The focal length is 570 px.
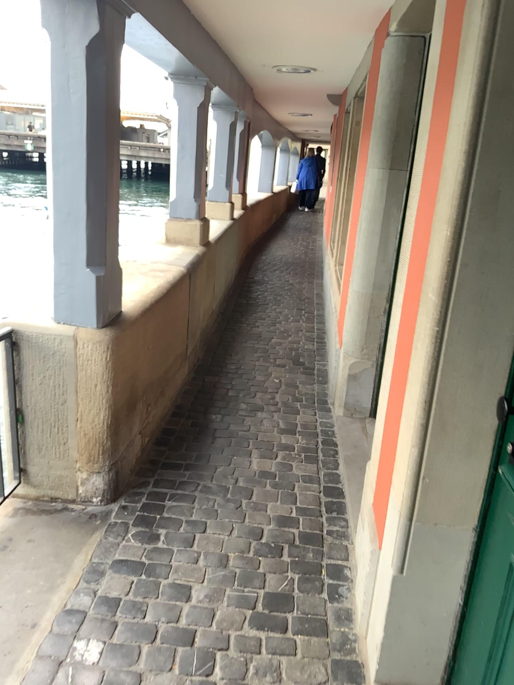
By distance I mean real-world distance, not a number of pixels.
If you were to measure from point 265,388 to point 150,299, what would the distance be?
48.5 inches

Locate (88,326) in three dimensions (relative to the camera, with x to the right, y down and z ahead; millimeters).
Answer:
(-615, -31, 2104)

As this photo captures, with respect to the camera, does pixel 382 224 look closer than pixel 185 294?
Yes

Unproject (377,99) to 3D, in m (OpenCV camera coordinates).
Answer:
(0.60, -1.16, 2.82)

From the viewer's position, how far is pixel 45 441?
227 cm

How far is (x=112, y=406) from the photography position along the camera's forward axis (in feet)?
7.63

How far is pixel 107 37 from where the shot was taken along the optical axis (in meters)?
2.03

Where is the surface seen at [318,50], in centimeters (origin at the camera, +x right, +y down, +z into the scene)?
(45, -203, 409)

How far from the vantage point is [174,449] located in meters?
2.81

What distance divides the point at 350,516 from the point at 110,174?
1623 millimetres

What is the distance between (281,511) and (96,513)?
0.74m

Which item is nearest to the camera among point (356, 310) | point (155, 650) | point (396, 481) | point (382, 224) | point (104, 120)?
point (396, 481)

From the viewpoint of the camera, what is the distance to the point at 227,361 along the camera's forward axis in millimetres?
4039

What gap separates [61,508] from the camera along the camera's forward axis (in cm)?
229

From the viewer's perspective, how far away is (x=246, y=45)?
4113mm

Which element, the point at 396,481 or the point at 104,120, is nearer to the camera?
the point at 396,481

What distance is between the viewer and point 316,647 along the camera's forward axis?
1720 millimetres

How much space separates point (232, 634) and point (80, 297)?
1253 millimetres

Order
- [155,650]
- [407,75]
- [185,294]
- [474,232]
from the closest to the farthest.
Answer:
[474,232] → [155,650] → [407,75] → [185,294]

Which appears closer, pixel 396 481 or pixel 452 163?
pixel 452 163

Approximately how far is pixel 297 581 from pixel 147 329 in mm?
1258

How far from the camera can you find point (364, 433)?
297cm

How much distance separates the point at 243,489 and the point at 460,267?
1.59 metres
